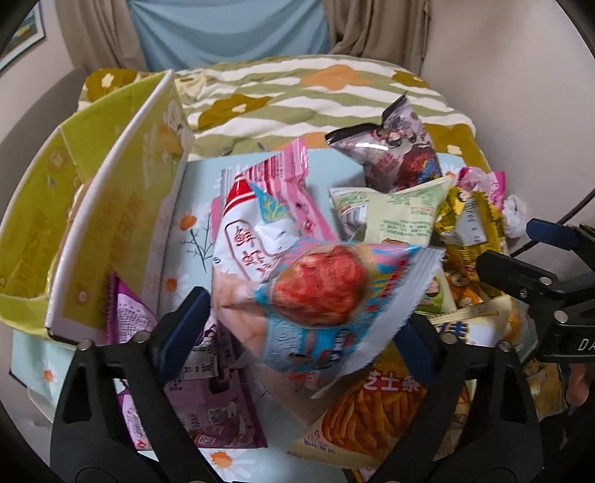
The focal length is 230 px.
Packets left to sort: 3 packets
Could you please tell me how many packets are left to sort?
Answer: 3 packets
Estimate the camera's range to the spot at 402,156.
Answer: 7.2 inches.
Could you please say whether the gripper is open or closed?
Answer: The gripper is partly closed, with a colourful packet held between its fingers.
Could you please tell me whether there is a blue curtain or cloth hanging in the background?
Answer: Yes, a blue cloth hangs at the back.
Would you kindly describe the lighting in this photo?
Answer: Fairly even, soft indoor light.
